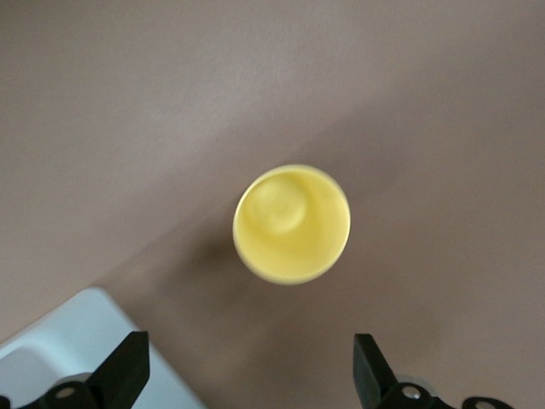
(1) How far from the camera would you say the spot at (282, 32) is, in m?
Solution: I'd say 0.279 m.
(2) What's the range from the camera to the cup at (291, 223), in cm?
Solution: Close to 30.7 cm.
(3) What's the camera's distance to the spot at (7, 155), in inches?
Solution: Maybe 10.8 in.
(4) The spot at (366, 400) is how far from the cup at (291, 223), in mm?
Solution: 190 mm
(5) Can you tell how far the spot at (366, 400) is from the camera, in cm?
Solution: About 12.6 cm from the camera.
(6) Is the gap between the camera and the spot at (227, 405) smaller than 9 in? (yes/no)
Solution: No.
